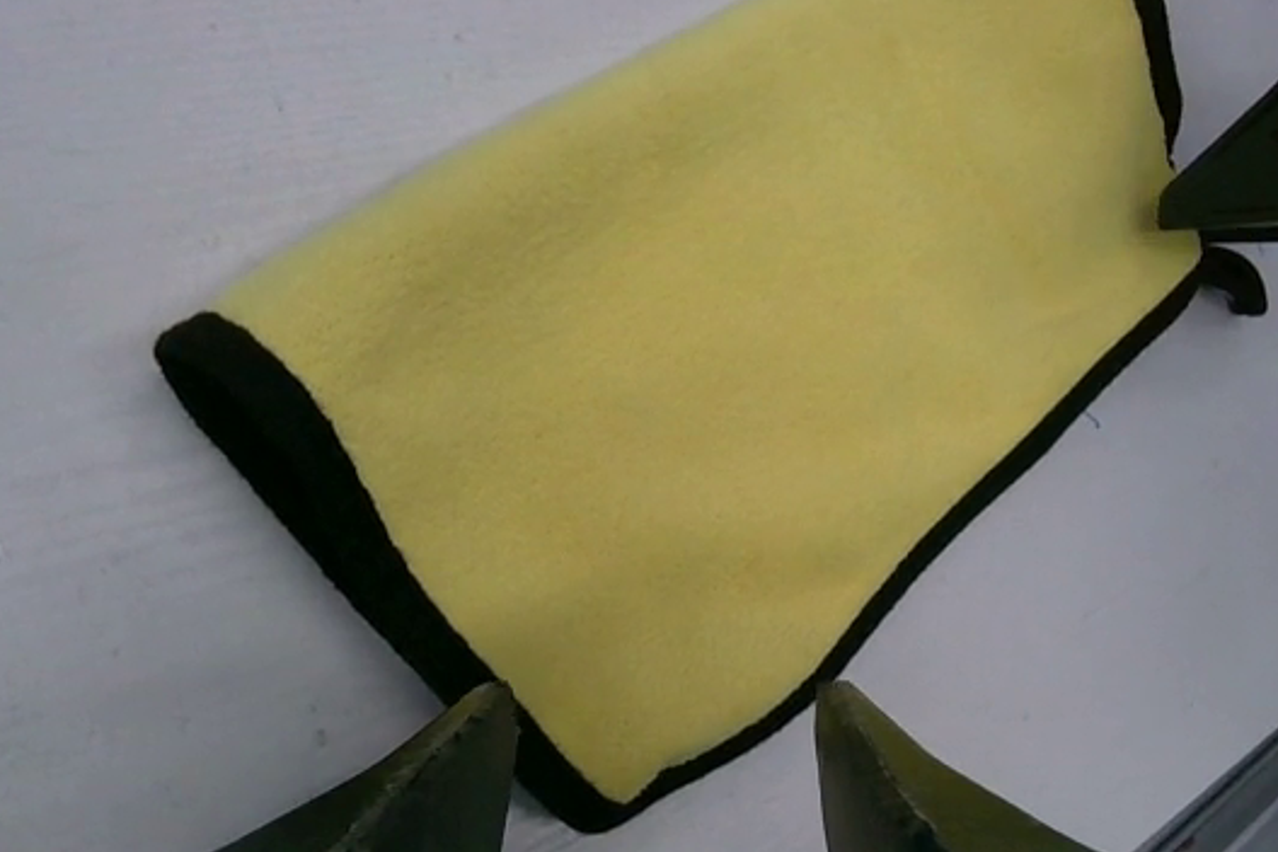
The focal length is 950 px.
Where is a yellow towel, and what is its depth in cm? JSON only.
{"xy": [625, 405], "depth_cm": 21.9}
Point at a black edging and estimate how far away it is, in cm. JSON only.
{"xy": [238, 393], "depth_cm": 16.3}
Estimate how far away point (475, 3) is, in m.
0.212
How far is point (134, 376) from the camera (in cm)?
17.1
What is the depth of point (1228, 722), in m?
0.320
